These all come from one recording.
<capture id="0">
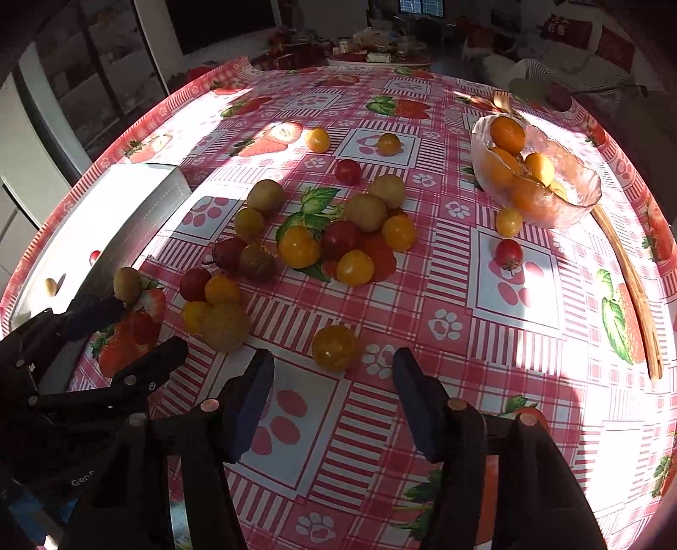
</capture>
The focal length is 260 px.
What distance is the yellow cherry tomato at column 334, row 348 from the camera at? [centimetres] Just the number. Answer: 11.4
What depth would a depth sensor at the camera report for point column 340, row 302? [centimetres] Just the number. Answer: 14.3
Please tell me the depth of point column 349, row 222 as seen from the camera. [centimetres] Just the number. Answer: 14.9
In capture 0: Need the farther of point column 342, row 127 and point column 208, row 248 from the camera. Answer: point column 342, row 127
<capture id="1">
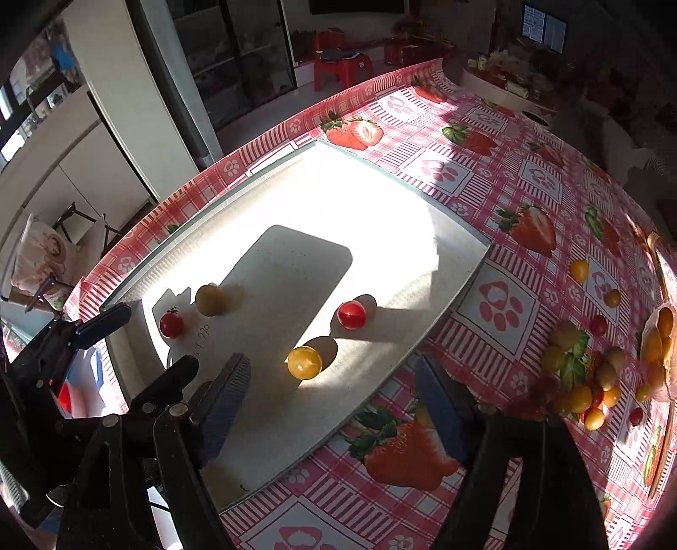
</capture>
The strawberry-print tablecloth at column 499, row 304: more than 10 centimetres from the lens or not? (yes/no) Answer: yes
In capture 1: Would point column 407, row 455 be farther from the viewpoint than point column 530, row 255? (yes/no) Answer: no
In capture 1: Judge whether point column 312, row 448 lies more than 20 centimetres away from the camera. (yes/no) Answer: no
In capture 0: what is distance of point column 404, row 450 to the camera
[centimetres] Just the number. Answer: 10.1
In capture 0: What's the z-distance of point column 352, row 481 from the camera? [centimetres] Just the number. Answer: 9.6
